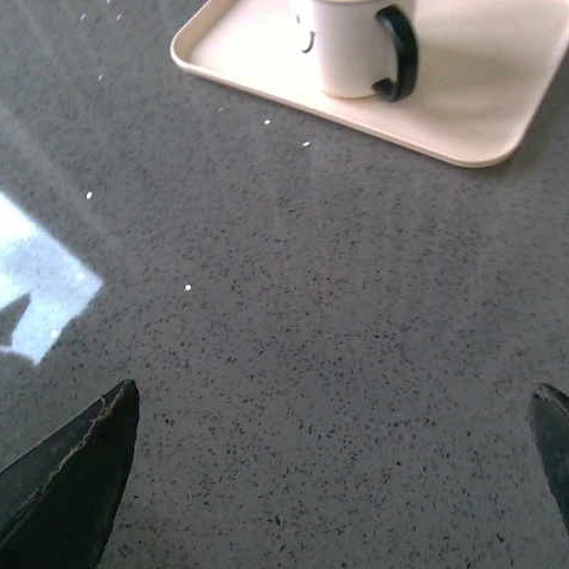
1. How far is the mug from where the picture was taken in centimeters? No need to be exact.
29 cm
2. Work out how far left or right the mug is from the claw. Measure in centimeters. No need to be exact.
3 cm to the right
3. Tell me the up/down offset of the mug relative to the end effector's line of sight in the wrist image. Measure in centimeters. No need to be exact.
6 cm up
